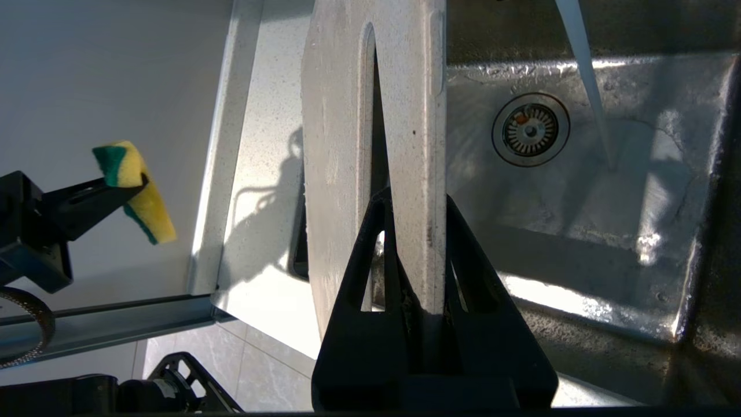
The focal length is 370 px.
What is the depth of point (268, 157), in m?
0.597
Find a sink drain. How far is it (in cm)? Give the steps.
Pixel: (531, 123)
Opposite edges: (506, 105), (555, 154)
Size in pixels = sqrt((555 - 506)^2 + (154 - 105)^2) = 69 px
Physical size ≈ 11.1 cm
Depth = focal length * physical size / size in pixels = 370 * 11.1 / 69 = 59.5 cm
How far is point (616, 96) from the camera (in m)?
0.520
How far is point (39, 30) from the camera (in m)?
0.450
